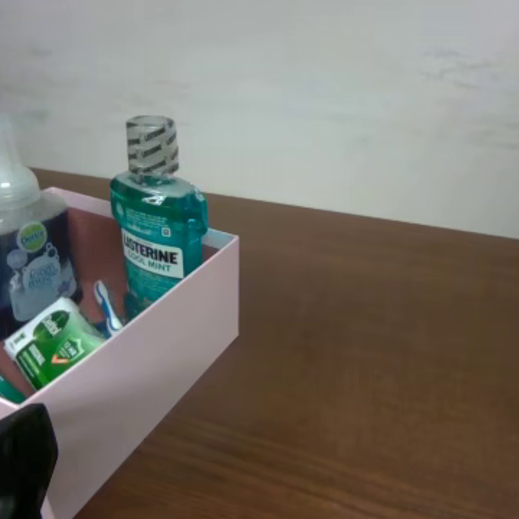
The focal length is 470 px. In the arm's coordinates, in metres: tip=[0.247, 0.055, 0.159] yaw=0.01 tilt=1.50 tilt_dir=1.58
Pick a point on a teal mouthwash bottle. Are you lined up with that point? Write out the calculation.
Teal mouthwash bottle: pixel (159, 202)
Spot straight below the gripper: below the image
Error right in the image ≈ -0.078 m
Error up in the image ≈ 0.220 m
Image right, in the arm's axes = (cos(yaw), sin(yaw)) = (cos(0.01), sin(0.01)) = (1.000, 0.010)
Image up, in the arm's axes = (-sin(yaw), cos(yaw)) = (-0.010, 1.000)
Move = error right × image right + error up × image up = -0.078 × (1.000, 0.010) + 0.220 × (-0.010, 1.000) = (-0.080, 0.219) m
New position = tip + move = (0.247, 0.055) + (-0.080, 0.219) = (0.167, 0.274) m
Distance to move = √((-0.080)² + 0.219²) = 0.233 m
Lined up (within 0.02 m)? 0.233 ≥ 0.02, so no
